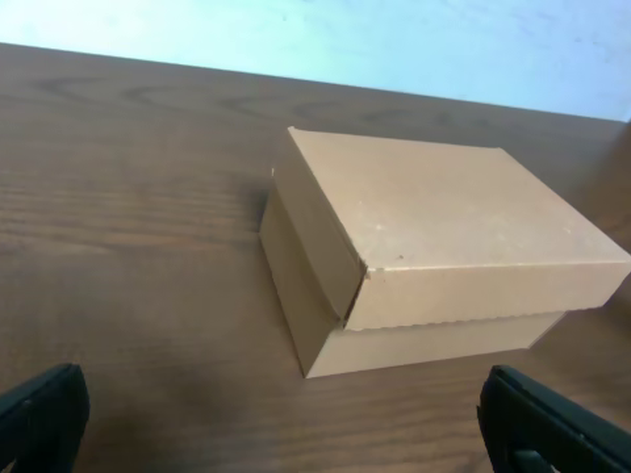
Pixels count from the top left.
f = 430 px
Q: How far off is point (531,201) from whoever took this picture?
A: 0.305 meters or so.
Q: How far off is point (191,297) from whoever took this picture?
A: 0.288 meters or so.
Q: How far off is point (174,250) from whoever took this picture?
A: 0.315 meters or so.
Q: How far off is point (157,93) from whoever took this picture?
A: 0.485 meters or so.
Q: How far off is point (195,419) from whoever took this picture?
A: 0.229 meters or so.
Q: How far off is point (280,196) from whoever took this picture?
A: 0.305 meters or so.
